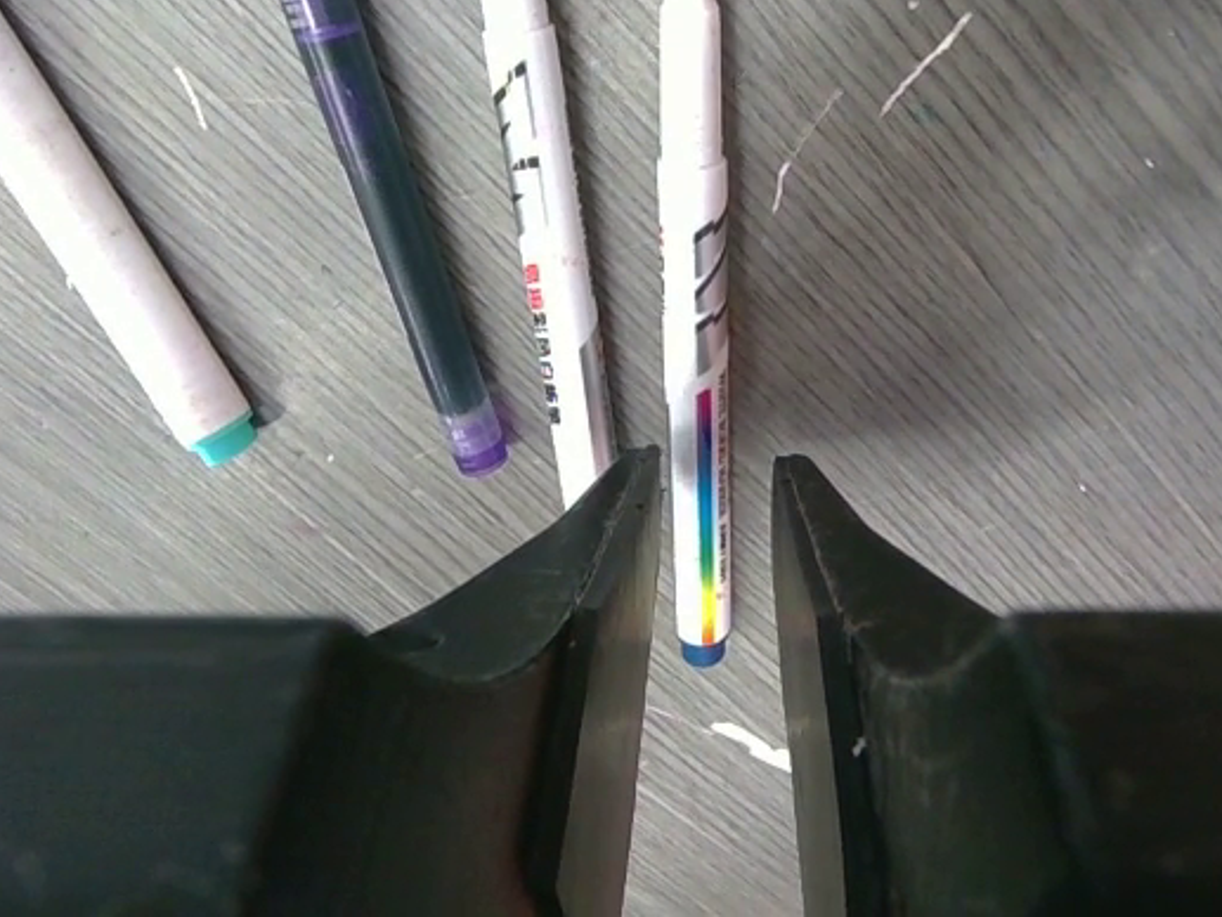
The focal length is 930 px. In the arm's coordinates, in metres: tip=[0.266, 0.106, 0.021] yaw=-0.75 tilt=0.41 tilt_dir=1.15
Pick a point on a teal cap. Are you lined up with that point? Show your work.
Teal cap: at (223, 445)
Going straight down, the gripper lands at: (719, 450)
Offset right in the image ~ -0.094 m
Offset up in the image ~ -0.009 m
Image right, in the arm's axes = (cos(yaw), sin(yaw)) = (cos(-0.75), sin(-0.75)) = (0.732, -0.682)
Image up, in the arm's axes = (-sin(yaw), cos(yaw)) = (0.682, 0.732)
Move = offset right * image right + offset up * image up = -0.094 * (0.732, -0.682) + (-0.009) * (0.682, 0.732) = (-0.075, 0.058) m
New position = tip + move = (0.266, 0.106) + (-0.075, 0.058) = (0.191, 0.164) m
Distance to move = sqrt((-0.075)**2 + 0.058**2) = 0.095 m
Lined up (within 0.02 m)? 0.095 >= 0.02, so no
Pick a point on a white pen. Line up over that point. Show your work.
White pen: at (521, 53)
Going straight down, the gripper lands at: (719, 450)
Offset right in the image ~ -0.026 m
Offset up in the image ~ 0.063 m
Image right, in the arm's axes = (cos(yaw), sin(yaw)) = (cos(-0.75), sin(-0.75)) = (0.732, -0.682)
Image up, in the arm's axes = (-sin(yaw), cos(yaw)) = (0.682, 0.732)
Move = offset right * image right + offset up * image up = -0.026 * (0.732, -0.682) + 0.063 * (0.682, 0.732) = (0.024, 0.064) m
New position = tip + move = (0.266, 0.106) + (0.024, 0.064) = (0.290, 0.170) m
Distance to move = sqrt(0.024**2 + 0.064**2) = 0.068 m
Already lined up (within 0.02 m)? 0.068 >= 0.02, so no
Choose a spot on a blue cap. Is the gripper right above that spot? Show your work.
Blue cap: at (700, 655)
Going straight down, the gripper lands at: (719, 450)
Offset right in the image ~ -0.005 m
Offset up in the image ~ -0.049 m
Image right, in the arm's axes = (cos(yaw), sin(yaw)) = (cos(-0.75), sin(-0.75)) = (0.732, -0.682)
Image up, in the arm's axes = (-sin(yaw), cos(yaw)) = (0.682, 0.732)
Move = offset right * image right + offset up * image up = -0.005 * (0.732, -0.682) + (-0.049) * (0.682, 0.732) = (-0.037, -0.032) m
New position = tip + move = (0.266, 0.106) + (-0.037, -0.032) = (0.229, 0.074) m
Distance to move = sqrt((-0.037)**2 + (-0.032)**2) = 0.049 m
Lined up (within 0.02 m)? 0.049 >= 0.02, so no
